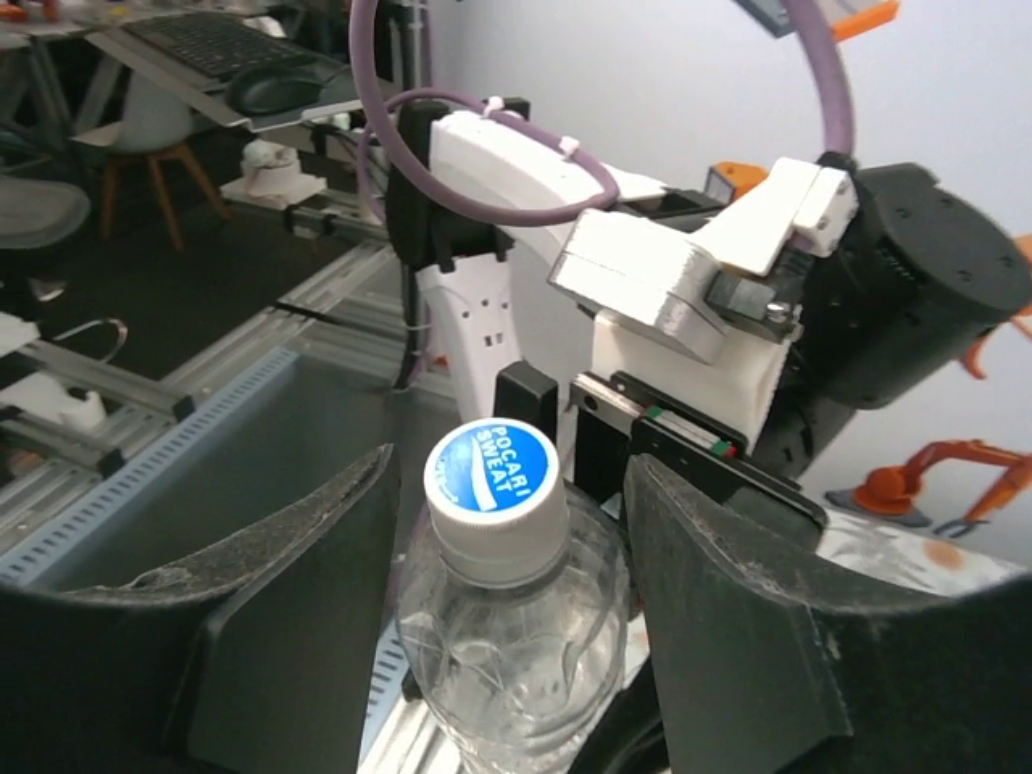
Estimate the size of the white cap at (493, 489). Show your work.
True size ≈ 3.6 cm
Opposite edges: (481, 420), (512, 586)
Apparent size = √((512 − 481)² + (586 − 420)²) = 169 px
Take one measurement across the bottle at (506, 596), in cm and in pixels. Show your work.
True size ≈ 6.0 cm
Opposite edges: (399, 596), (628, 596)
Apparent size = 628 − 399 = 229 px
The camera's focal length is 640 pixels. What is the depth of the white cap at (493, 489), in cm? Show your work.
Distance from the camera = focal length × true size ÷ apparent size = 640 × 3.6 ÷ 169 = 13.6 cm
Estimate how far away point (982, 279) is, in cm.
19.0
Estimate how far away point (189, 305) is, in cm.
251.6
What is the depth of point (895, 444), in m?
0.73
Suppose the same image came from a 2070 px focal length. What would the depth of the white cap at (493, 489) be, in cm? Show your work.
Distance from the camera = focal length × true size ÷ apparent size = 2070 × 3.6 ÷ 169 = 44.1 cm
